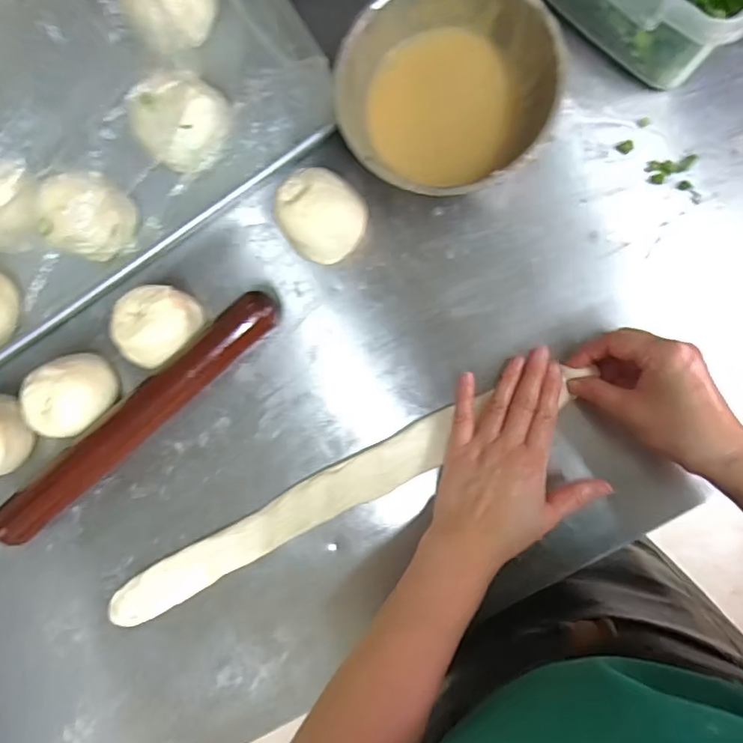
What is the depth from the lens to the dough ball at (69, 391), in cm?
47.7
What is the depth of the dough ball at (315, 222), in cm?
45.2
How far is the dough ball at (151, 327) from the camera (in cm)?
46.8
